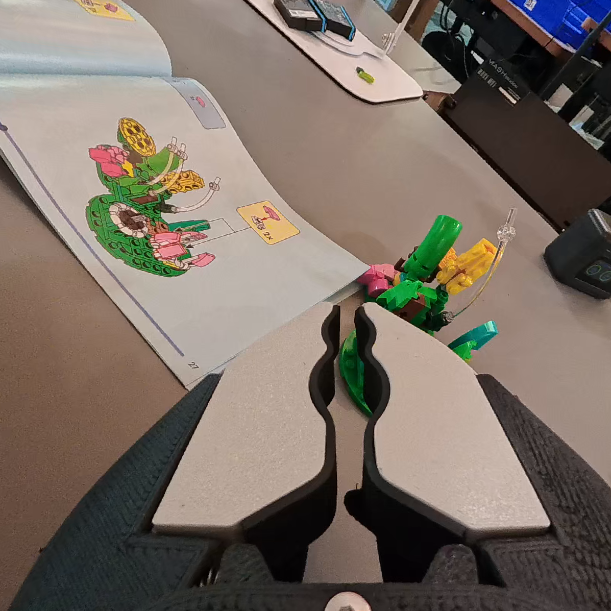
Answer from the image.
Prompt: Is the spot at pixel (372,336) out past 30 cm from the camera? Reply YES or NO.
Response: NO.

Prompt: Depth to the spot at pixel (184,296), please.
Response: Looks like 19.4 cm.

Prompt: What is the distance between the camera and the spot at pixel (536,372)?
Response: I'd estimate 26.5 cm.

